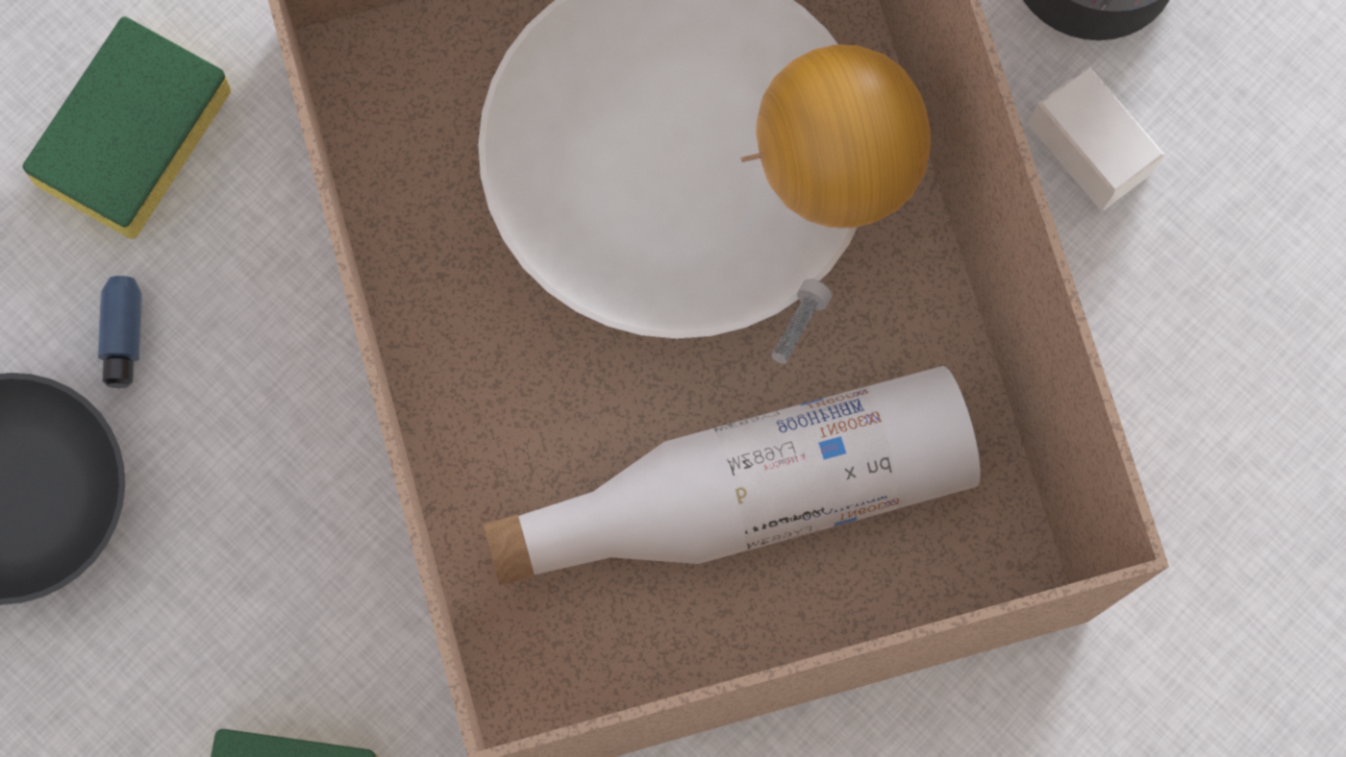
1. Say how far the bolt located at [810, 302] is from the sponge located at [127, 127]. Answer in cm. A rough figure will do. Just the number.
35
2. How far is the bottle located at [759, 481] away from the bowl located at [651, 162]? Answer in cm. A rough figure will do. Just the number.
19
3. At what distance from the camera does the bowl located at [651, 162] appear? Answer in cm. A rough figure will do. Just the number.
121
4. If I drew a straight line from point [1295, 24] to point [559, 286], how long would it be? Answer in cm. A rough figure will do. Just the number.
41
